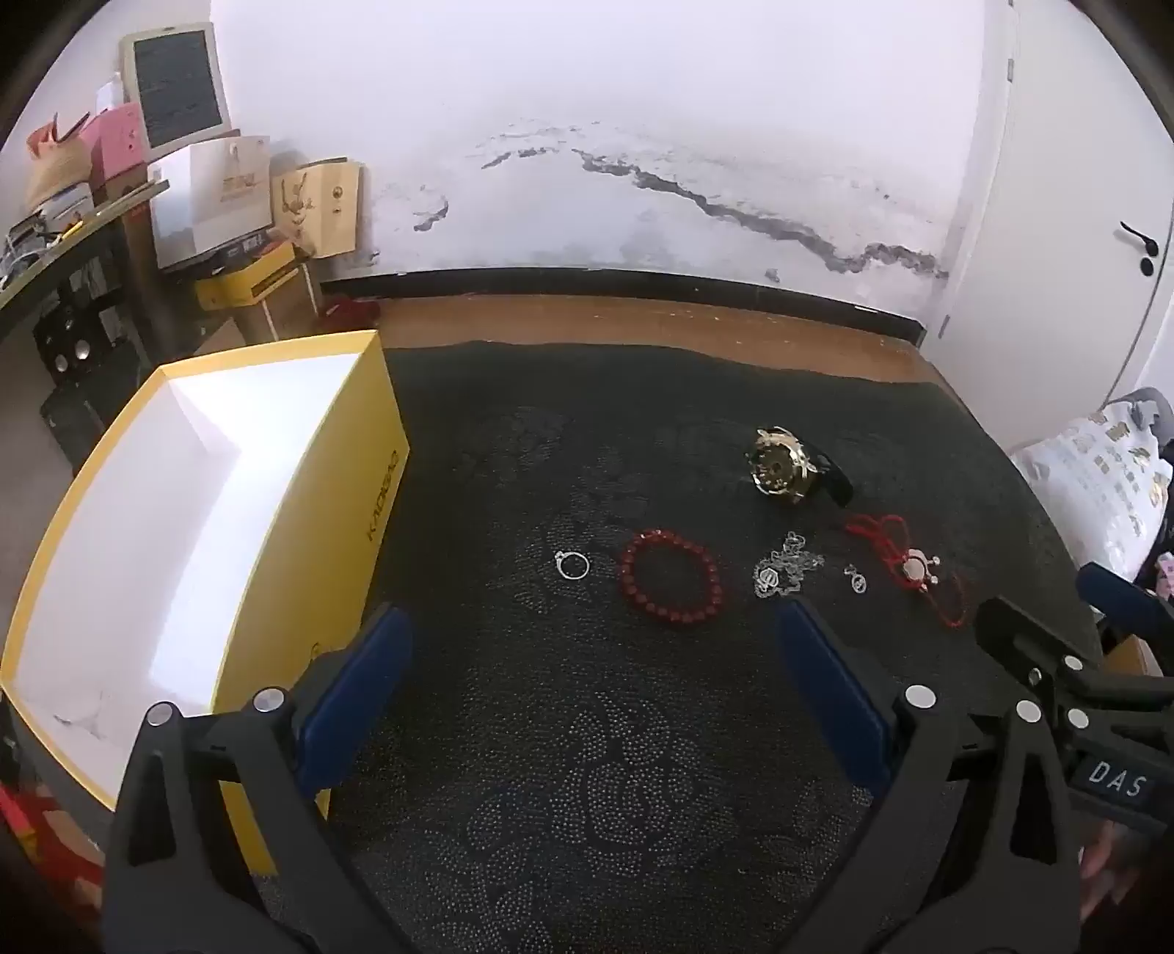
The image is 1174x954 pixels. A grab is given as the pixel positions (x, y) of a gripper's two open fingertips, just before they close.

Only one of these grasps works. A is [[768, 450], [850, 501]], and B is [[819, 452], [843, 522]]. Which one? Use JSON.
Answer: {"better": "B", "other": "finger_hits_object"}

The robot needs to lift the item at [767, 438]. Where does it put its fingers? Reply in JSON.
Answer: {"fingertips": [[743, 448], [812, 505]]}

